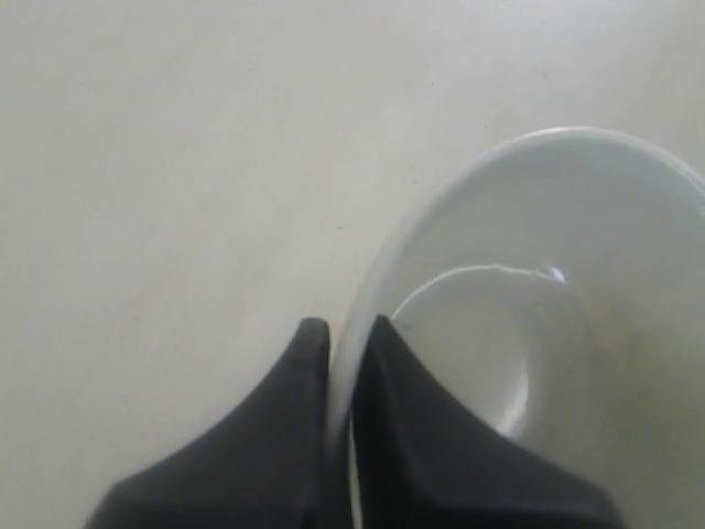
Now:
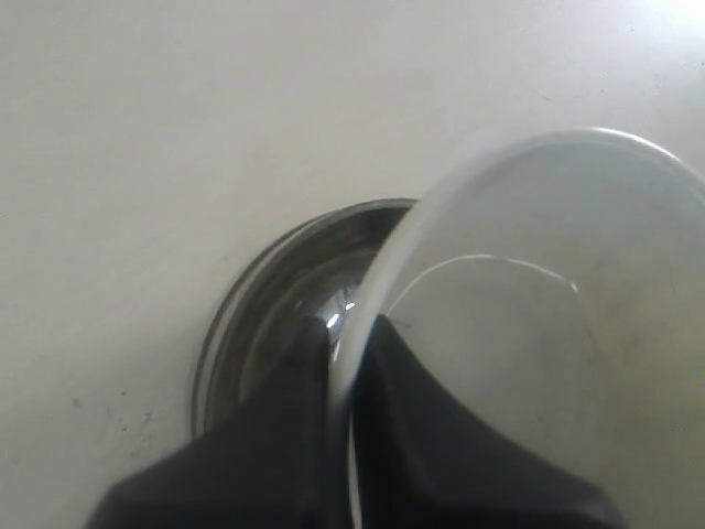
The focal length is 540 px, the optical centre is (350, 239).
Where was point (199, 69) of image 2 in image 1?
out of view
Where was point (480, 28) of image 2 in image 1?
[212, 179]
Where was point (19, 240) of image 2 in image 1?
out of view
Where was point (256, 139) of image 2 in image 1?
out of view
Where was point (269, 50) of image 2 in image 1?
out of view
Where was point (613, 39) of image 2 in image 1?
[402, 105]
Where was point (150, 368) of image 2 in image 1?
out of view
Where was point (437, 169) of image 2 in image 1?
[200, 392]
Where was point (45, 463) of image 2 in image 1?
out of view
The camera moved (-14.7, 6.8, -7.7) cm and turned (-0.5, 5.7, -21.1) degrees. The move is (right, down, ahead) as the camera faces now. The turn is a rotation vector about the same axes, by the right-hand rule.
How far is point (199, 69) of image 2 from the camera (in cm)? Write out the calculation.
Match in image 1: out of view, so can't triangulate
Estimated depth ≈ 25.2 cm
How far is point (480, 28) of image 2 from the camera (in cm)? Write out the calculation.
Match in image 1: (212, 179)
Lens distortion: small
Without the rotation = (212, 179) rotated by (0.5, -5.7, 21.1) degrees = (187, 116)
Disparity in x = 187 - 480 = -293 px
Pixels from centre = 187 - 350 = -163 px
Depth = (focal length × move right - pixels from centre × move ahead) / disparity = (540 × (-14.7) - (-163) × (-7.7)) / (-293) = (-7938 - 1255.1) / (-293) = -9193.1 / (-293) = 31.4 cm
